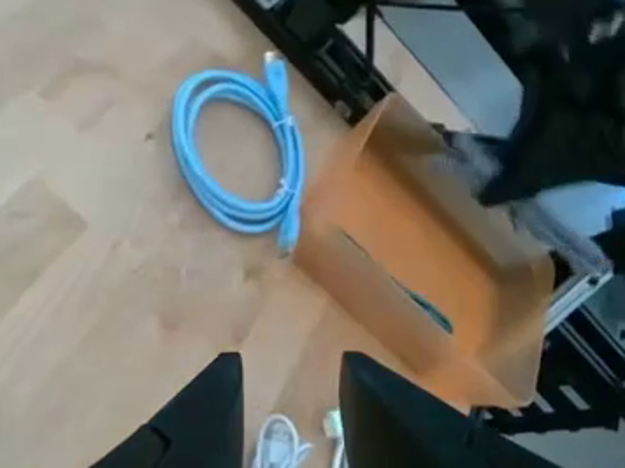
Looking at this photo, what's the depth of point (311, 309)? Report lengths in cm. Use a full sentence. Measured from the camera, point (311, 309) is 47.2 cm away.
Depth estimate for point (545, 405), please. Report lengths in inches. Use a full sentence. Looking through the camera, point (545, 405) is about 29.4 in away.
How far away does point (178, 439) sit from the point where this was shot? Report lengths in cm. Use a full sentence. Along the camera's viewing axis, point (178, 439) is 6.8 cm out.
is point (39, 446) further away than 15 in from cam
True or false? false
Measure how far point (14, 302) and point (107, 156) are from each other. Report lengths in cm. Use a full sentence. The direct distance between point (14, 302) and point (107, 156) works out to 13.0 cm.
